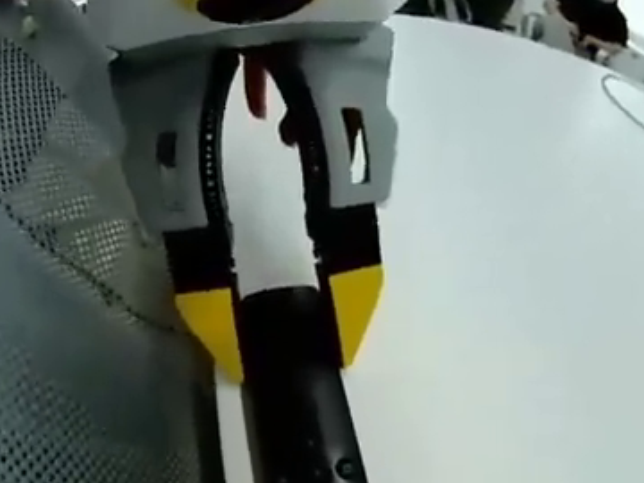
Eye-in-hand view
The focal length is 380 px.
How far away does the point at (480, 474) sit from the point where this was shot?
Around 12.7 centimeters.

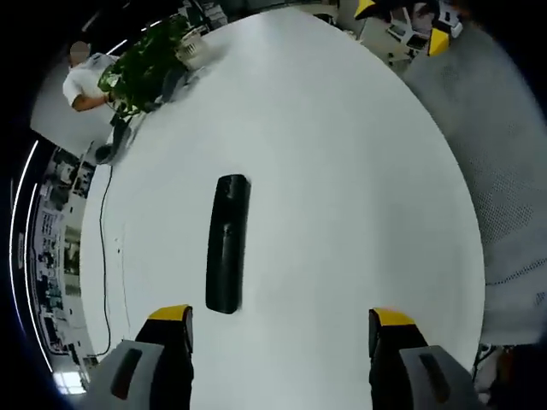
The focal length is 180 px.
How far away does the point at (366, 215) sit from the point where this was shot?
Around 16.5 centimeters.

